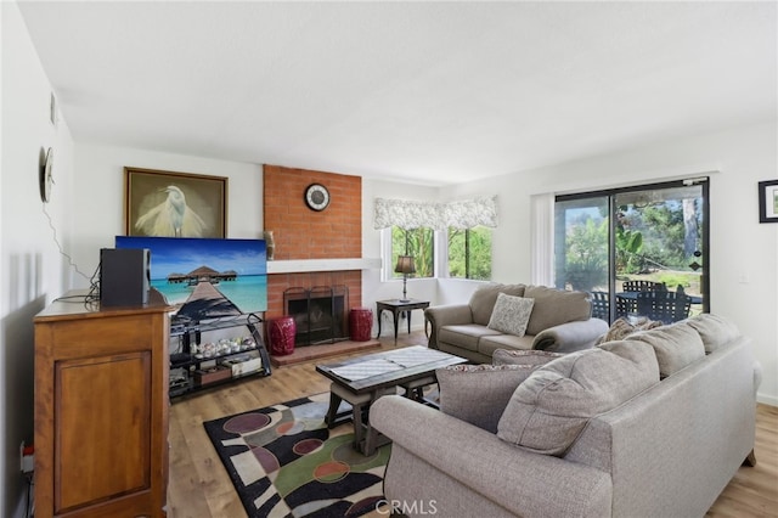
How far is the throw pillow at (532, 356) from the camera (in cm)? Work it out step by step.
Edges: (492, 355), (561, 356)
Physical span ≈ 29.4 cm
Span in pixels = √((561 - 492)² + (356 - 355)²) = 69 px
Focal length ≈ 380 px
Distance = focal length × physical span / span in pixels = 380 × 29.4 / 69 = 161.9 cm
